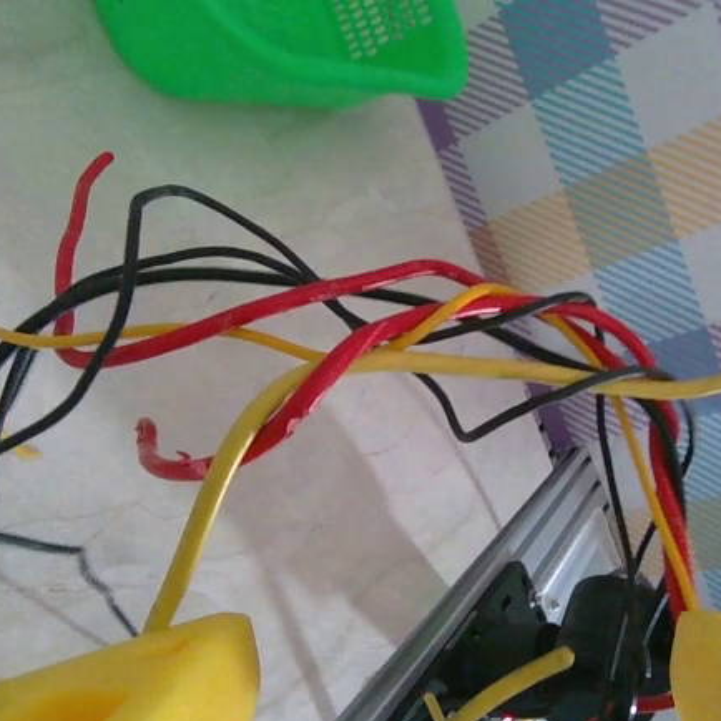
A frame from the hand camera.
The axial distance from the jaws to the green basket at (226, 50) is 10.9 inches.
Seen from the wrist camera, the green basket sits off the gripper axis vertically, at 3.4 inches up.
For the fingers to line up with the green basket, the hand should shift 4.3 inches to the left.
